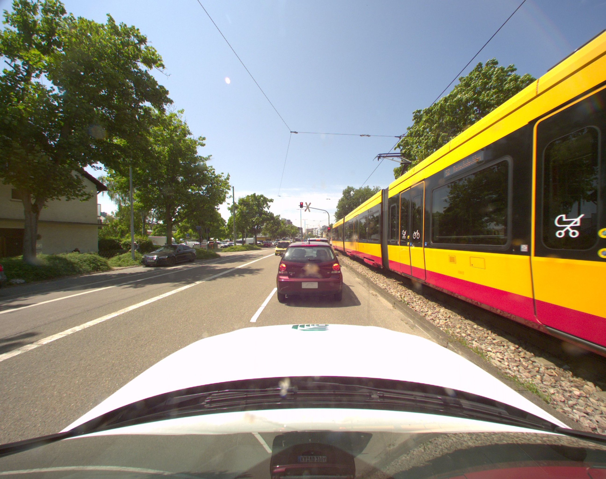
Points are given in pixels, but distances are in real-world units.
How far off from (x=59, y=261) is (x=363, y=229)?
1510 centimetres

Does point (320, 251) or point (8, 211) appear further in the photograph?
point (8, 211)

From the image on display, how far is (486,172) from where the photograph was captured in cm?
341

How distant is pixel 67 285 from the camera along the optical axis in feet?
29.7

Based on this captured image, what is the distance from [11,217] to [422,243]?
80.1ft

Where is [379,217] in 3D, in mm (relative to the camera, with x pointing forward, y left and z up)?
(9158, -2910, 821)

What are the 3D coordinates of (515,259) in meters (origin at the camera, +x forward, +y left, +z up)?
(2.93, -2.68, -0.28)

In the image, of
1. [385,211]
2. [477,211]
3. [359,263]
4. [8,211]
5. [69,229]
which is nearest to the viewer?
[477,211]

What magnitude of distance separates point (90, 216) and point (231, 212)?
21.6 meters

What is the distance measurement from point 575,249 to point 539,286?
58 cm

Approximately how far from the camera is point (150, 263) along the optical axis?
48.9ft

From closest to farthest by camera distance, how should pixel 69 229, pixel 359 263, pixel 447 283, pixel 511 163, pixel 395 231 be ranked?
pixel 511 163 → pixel 447 283 → pixel 395 231 → pixel 359 263 → pixel 69 229

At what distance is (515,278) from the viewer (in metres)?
2.94

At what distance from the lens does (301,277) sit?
5.22 m

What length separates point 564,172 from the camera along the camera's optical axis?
2269mm

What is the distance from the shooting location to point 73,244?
1846 cm

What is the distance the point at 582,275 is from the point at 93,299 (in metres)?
9.41

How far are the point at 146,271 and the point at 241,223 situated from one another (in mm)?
28374

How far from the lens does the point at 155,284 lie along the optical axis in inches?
322

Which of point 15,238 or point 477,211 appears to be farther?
point 15,238

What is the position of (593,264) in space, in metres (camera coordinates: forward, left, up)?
(2.11, -2.66, -0.24)

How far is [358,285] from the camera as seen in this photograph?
7575 millimetres

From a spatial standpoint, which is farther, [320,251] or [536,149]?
[320,251]
